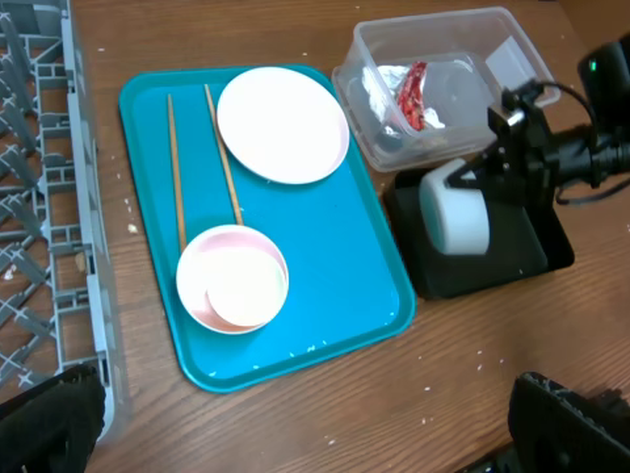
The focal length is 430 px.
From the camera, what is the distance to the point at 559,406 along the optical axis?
7.9 cm

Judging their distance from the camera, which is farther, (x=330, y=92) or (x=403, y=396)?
(x=330, y=92)

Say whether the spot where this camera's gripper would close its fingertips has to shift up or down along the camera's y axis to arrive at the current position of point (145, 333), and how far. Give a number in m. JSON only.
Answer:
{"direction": "down", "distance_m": 0.070}

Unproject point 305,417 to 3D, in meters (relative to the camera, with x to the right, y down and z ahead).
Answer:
(-0.011, 0.202, 0.476)

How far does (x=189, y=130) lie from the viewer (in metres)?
0.55

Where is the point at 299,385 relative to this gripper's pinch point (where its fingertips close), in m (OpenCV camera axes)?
(-0.015, 0.136, 0.391)

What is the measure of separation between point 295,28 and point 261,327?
0.48 meters

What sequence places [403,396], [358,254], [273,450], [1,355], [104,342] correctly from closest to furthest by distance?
[104,342] < [1,355] < [273,450] < [403,396] < [358,254]

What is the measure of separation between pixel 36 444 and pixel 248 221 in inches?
18.35

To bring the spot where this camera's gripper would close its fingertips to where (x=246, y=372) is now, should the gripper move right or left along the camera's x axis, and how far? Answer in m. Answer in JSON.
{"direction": "left", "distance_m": 0.074}

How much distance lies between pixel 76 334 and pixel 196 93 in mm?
337

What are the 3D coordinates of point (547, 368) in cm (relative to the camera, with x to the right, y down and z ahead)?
(32.9, 18.7, 60.4)

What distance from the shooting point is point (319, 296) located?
530 millimetres

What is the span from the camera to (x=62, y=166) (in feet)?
1.55

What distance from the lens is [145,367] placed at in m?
0.44

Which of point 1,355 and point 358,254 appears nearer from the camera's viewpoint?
point 1,355

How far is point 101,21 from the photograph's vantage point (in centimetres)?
57.3

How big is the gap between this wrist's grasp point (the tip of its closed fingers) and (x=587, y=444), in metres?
0.05

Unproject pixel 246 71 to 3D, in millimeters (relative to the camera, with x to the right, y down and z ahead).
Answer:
(-98, -233, 603)

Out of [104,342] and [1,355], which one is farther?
[1,355]

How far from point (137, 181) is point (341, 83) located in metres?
0.33

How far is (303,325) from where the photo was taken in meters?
0.51

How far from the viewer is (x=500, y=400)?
22.12 inches

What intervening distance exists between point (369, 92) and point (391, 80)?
0.09m

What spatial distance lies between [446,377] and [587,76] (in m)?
0.38

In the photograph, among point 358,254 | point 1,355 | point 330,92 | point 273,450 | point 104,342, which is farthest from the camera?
point 330,92

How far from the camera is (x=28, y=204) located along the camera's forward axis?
0.45 m
